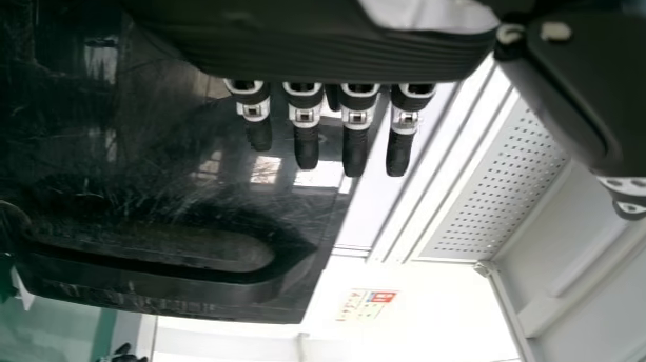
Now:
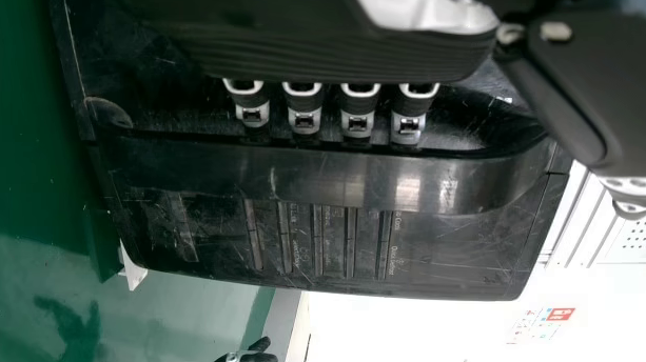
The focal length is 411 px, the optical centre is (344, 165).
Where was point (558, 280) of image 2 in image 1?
[378, 272]
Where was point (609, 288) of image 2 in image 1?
[425, 280]
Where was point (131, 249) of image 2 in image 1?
[26, 285]
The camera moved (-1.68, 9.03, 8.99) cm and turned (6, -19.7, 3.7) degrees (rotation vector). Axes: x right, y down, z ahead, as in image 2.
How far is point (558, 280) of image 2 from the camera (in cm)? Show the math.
Same point in image 1: (378, 272)
Lens distortion: too large to triangulate
Estimated depth ~ 66.0 cm
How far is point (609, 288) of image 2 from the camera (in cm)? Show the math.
Same point in image 1: (425, 280)
Lens distortion: too large to triangulate
Estimated depth ~ 66.3 cm
